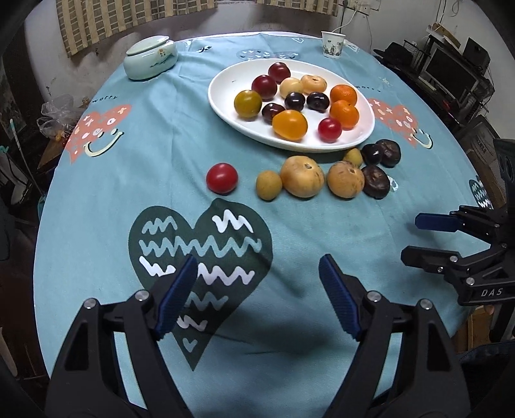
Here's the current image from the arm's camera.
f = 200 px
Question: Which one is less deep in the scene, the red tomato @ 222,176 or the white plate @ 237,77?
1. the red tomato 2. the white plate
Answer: 1

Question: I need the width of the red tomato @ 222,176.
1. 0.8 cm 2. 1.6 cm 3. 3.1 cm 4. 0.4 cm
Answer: 3

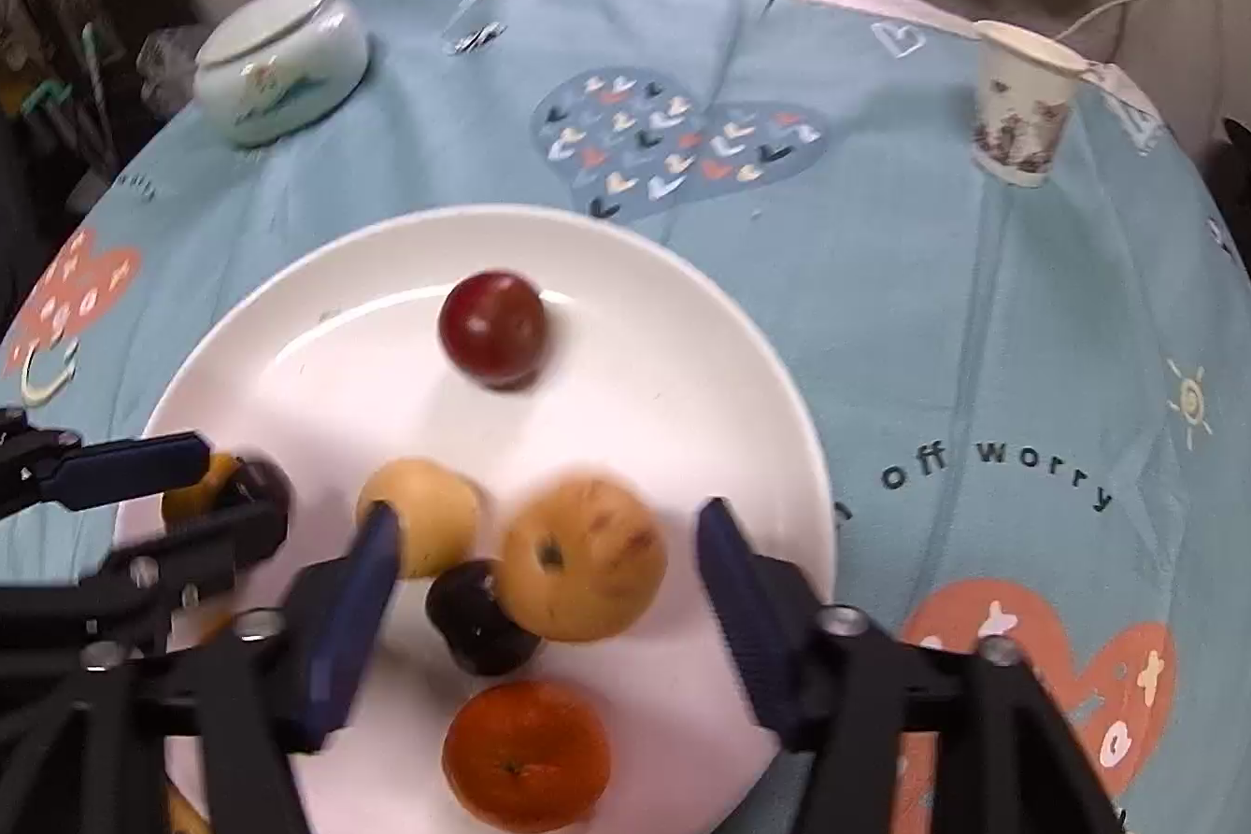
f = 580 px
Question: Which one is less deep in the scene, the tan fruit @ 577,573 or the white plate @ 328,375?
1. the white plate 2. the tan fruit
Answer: 2

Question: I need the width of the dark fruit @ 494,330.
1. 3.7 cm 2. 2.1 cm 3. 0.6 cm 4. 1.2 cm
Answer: 1

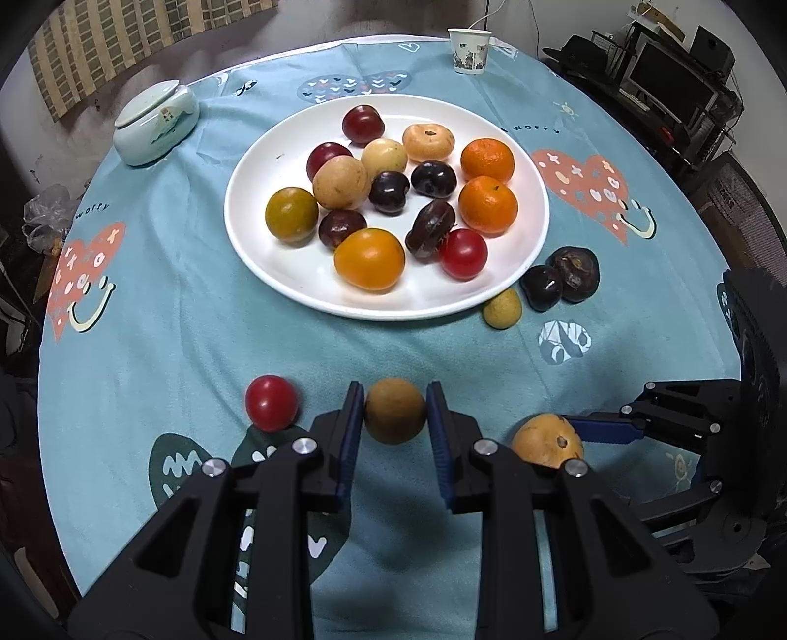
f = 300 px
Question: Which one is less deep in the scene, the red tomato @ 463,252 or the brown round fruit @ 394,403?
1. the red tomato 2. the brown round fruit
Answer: 2

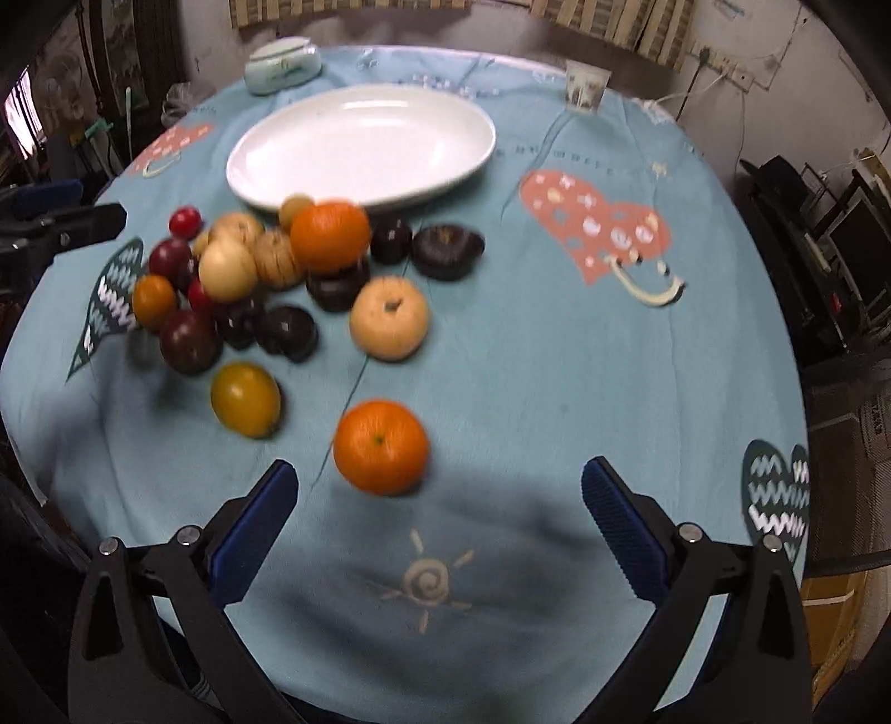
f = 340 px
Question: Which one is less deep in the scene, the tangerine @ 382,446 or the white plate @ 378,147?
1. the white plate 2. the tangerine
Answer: 2

